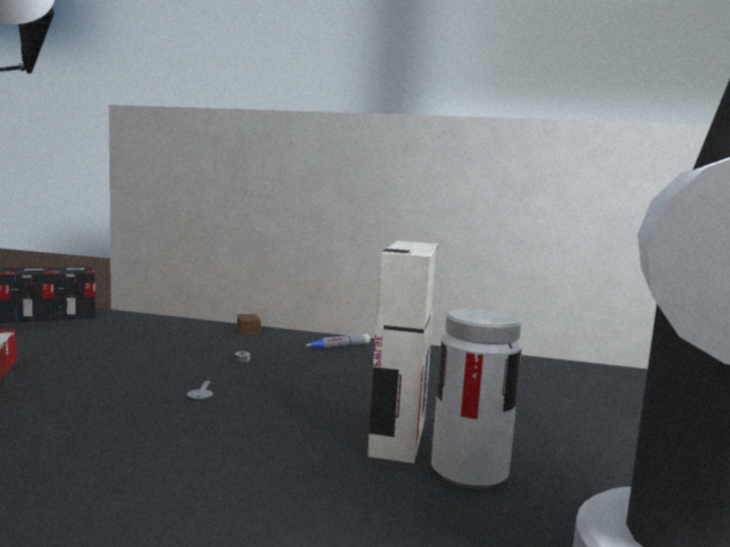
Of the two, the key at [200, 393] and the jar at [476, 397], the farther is the key.
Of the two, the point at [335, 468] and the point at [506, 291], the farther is the point at [506, 291].
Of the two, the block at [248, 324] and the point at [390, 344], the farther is the block at [248, 324].
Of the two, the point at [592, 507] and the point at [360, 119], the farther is the point at [360, 119].
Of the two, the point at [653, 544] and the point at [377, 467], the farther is the point at [377, 467].
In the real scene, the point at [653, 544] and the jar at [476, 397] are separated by 5.7 inches, point to point.
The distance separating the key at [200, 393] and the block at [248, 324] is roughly 9.6 inches.
